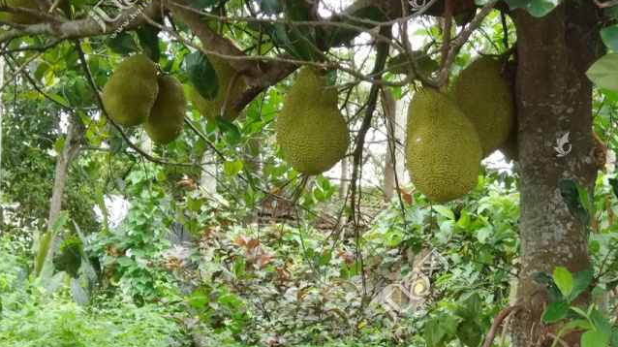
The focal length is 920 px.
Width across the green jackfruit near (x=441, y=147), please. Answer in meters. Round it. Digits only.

0.2

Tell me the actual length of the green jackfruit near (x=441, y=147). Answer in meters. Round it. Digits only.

0.3

